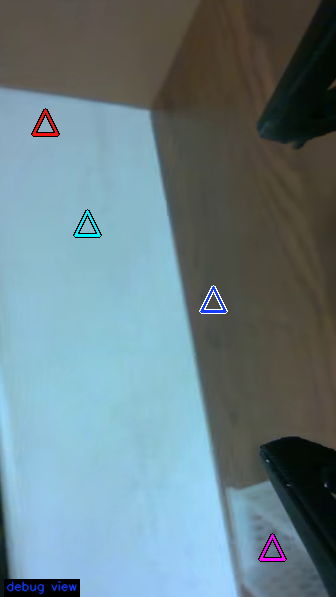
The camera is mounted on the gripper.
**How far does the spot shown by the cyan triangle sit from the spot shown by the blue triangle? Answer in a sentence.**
As the crow flies, the spot shown by the blue triangle to the spot shown by the cyan triangle is 28.7 cm.

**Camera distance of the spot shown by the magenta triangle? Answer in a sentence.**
Along the camera's viewing axis, the spot shown by the magenta triangle is 40.9 cm out.

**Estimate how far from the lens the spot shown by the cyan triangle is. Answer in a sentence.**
The camera is separated from the spot shown by the cyan triangle by 62.0 cm.

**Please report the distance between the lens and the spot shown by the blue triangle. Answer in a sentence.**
The range from the camera to the spot shown by the blue triangle is 56.4 cm.

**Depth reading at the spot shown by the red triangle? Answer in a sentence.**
In this image, the depth of the spot shown by the red triangle is roughly 62.8 cm.

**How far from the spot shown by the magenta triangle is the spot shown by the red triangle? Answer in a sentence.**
The real-world distance between the spot shown by the red triangle and the spot shown by the magenta triangle is approximately 80.9 cm.

